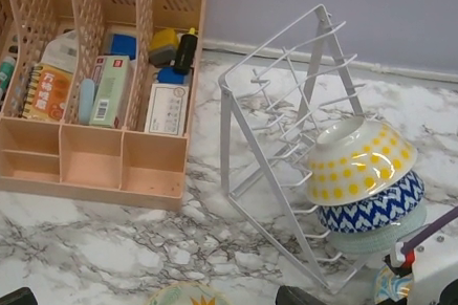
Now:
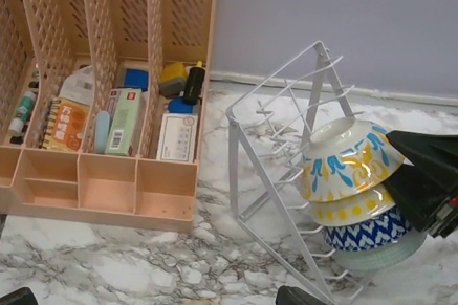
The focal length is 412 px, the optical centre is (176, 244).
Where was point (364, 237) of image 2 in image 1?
[361, 218]
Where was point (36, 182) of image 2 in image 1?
[15, 155]
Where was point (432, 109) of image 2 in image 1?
[434, 85]
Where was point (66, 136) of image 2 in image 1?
[48, 106]
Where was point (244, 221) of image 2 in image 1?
[236, 199]
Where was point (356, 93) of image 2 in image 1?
[357, 67]
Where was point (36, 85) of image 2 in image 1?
[16, 49]
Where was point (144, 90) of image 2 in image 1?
[132, 58]
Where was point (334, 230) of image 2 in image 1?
[330, 210]
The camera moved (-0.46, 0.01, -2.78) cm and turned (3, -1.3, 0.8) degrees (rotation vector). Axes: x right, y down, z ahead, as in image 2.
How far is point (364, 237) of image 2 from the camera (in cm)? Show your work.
Match in image 1: (361, 218)
Lens distortion: small
Without the rotation = (361, 218) rotated by (-3, 1.3, -0.8) degrees = (372, 237)
Disparity in x = 372 - 364 = 8 px, too small to triangulate
Depth by eye ≈ 46.0 cm
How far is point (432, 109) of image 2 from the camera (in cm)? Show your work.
Match in image 1: (434, 85)
Lens distortion: small
Without the rotation = (434, 85) rotated by (-3, 1.3, -0.8) degrees = (440, 104)
Disparity in x = 440 - 432 = 8 px, too small to triangulate
Depth by eye ≈ 69.5 cm
